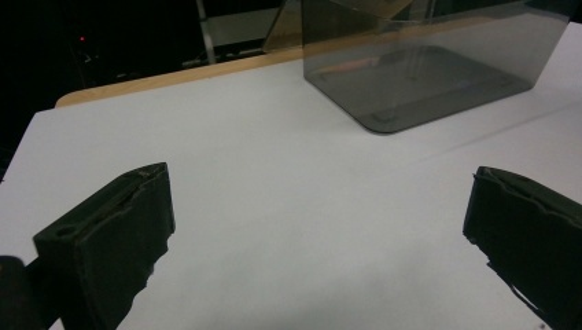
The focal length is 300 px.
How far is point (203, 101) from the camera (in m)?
0.34
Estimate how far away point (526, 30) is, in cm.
26.9
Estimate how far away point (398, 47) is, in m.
0.22
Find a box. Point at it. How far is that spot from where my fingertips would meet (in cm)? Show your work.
Where the fingertips would meet: pixel (316, 185), depth ≈ 11.4 cm
Box: pixel (411, 59), depth ≈ 23.0 cm
Forward = object depth − fingertip depth = 23.0 − 11.4 = 11.6 cm
Right of the fingertips ≈ 8.4 cm
Down from the fingertips ≈ -8.9 cm
Straight-line distance = √(forward² + right² + down²) = √(11.6² + 8.4² + (-8.9)²) = 16.9 cm
